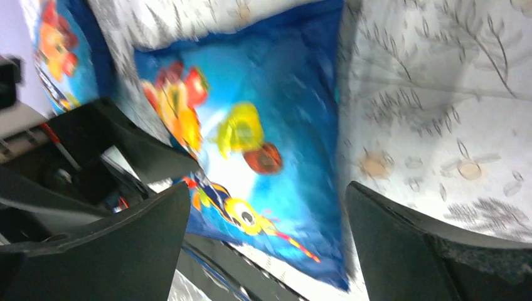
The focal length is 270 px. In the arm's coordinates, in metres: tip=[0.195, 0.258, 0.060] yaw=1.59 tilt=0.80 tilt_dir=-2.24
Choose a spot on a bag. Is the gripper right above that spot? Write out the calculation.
Bag: at (239, 87)
Spot straight below the gripper: (287, 174)
Gap right in the image ≈ -0.035 m
Gap up in the image ≈ 0.049 m
Image right, in the arm's axes = (cos(yaw), sin(yaw)) = (cos(1.59), sin(1.59)) = (-0.019, 1.000)
Image up, in the arm's axes = (-sin(yaw), cos(yaw)) = (-1.000, -0.019)
Move = gap right · image right + gap up · image up = -0.035 · (-0.019, 1.000) + 0.049 · (-1.000, -0.019) = (-0.048, -0.036) m
Goal = tip + move = (0.195, 0.258) + (-0.048, -0.036) = (0.147, 0.222) m
Distance to move = √((-0.048)² + (-0.036)²) = 0.060 m
Lined up (within 0.02 m)? 0.060 ≥ 0.02, so no
